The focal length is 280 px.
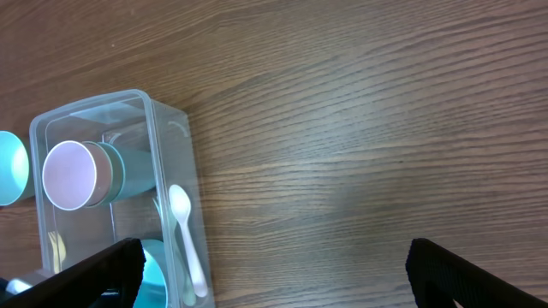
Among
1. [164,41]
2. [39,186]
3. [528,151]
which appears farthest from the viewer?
[164,41]

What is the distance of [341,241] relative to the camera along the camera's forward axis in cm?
34.1

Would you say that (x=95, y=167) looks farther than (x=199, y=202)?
No

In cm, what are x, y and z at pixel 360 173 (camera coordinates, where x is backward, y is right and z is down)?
(-33.6, 10.8, 2.5)

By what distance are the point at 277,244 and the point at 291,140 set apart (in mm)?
136

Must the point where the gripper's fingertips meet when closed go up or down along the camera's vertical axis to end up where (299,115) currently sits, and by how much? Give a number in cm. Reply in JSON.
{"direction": "up", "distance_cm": 8.4}

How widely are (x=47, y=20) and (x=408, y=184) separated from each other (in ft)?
2.082

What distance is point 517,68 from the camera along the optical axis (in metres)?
0.294

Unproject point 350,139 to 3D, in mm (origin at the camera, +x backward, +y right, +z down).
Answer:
(-340, 97, -17)

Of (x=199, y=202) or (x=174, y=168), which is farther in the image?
(x=199, y=202)

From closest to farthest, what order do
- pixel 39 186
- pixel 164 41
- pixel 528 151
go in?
pixel 528 151 → pixel 39 186 → pixel 164 41

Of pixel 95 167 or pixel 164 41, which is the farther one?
pixel 164 41

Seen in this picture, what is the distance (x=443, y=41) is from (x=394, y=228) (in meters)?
0.223

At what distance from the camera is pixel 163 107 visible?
1.124 feet

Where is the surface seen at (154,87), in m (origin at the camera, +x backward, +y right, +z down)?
(-0.420, -0.177, -0.099)

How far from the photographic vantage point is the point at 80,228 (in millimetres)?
401

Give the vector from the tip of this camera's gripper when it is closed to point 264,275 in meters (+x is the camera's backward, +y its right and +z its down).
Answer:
(-0.273, -0.010, 0.128)

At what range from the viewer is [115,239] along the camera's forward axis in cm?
43.4

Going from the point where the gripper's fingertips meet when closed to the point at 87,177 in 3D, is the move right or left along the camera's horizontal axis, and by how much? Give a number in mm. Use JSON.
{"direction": "left", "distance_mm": 195}

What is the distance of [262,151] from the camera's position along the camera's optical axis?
1.217 ft

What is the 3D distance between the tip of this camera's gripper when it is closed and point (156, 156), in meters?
0.247

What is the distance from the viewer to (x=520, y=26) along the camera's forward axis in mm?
294

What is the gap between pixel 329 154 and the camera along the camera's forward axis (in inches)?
13.66

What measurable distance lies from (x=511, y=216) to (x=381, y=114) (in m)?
0.173

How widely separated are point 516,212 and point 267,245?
0.282 metres

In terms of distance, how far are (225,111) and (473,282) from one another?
0.352 meters

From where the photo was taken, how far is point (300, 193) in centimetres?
35.6
